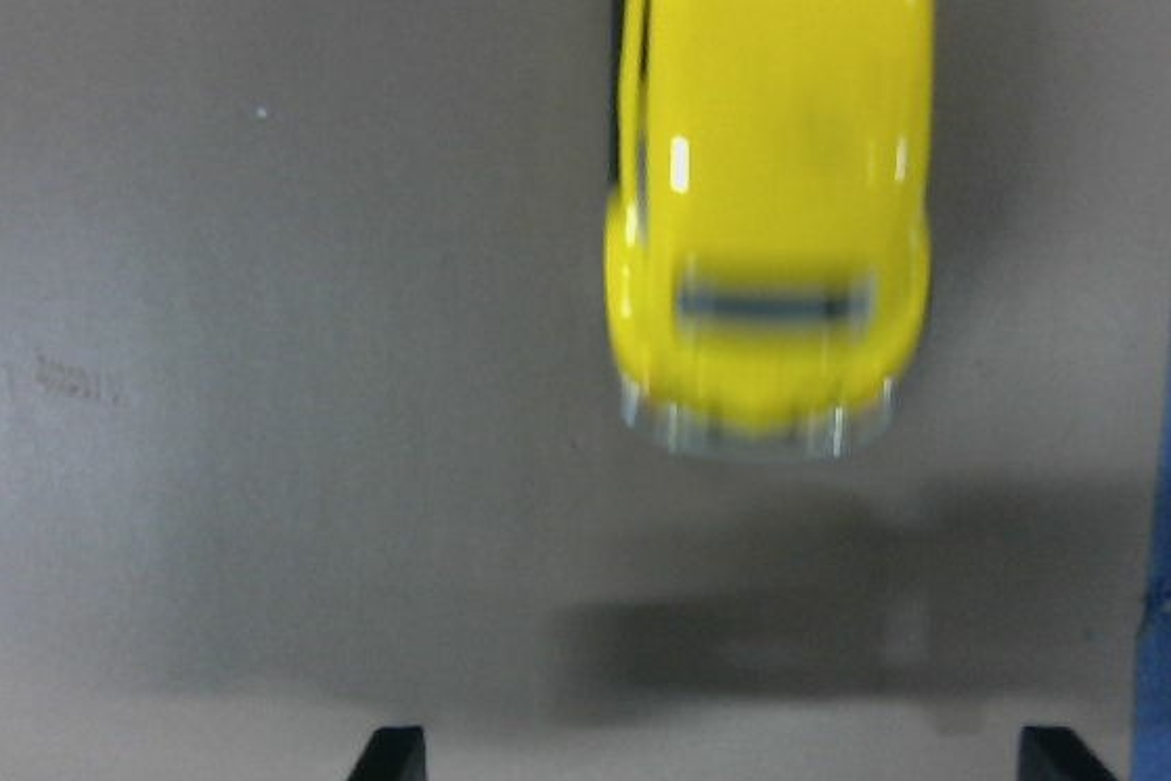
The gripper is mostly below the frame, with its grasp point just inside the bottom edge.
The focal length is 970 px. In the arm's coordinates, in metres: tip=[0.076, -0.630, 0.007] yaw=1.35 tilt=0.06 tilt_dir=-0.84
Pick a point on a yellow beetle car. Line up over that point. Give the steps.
Yellow beetle car: pixel (771, 88)
Spot straight below the gripper: (712, 711)
Gap right in the image ≈ 0.006 m
Gap up in the image ≈ 0.102 m
Image right, in the arm's axes = (cos(yaw), sin(yaw)) = (cos(1.35), sin(1.35)) = (0.219, 0.976)
Image up, in the arm's axes = (-sin(yaw), cos(yaw)) = (-0.976, 0.219)
Move = gap right · image right + gap up · image up = 0.006 · (0.219, 0.976) + 0.102 · (-0.976, 0.219) = (-0.098, 0.028) m
Goal = tip + move = (0.076, -0.630) + (-0.098, 0.028) = (-0.022, -0.602) m
Distance to move = √((-0.098)² + 0.028²) = 0.102 m
Lined up before moving (within 0.02 m)? 0.102 ≥ 0.02, so no
